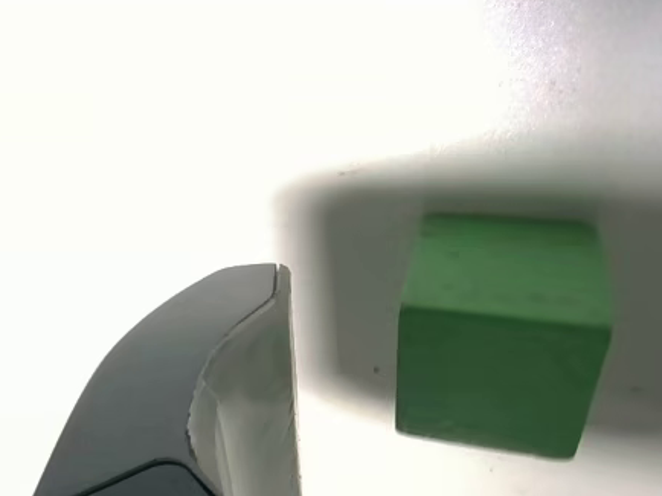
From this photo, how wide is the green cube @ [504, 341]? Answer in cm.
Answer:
3.9
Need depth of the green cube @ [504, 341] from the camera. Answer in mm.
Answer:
119
